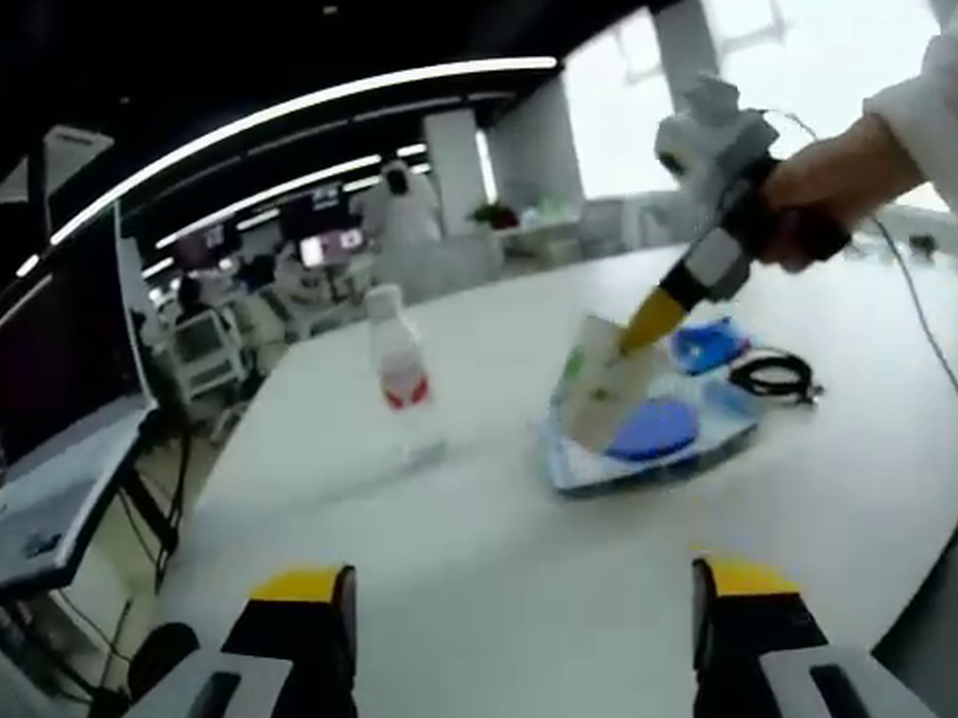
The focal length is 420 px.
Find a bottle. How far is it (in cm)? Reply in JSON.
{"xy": [397, 340], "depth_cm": 37.0}
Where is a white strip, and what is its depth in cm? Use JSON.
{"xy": [504, 65], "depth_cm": 336.9}
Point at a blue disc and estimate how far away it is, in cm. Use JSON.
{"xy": [660, 428], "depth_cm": 36.8}
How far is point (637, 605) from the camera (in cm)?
22.2
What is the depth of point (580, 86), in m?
3.613
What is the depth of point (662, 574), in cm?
23.9
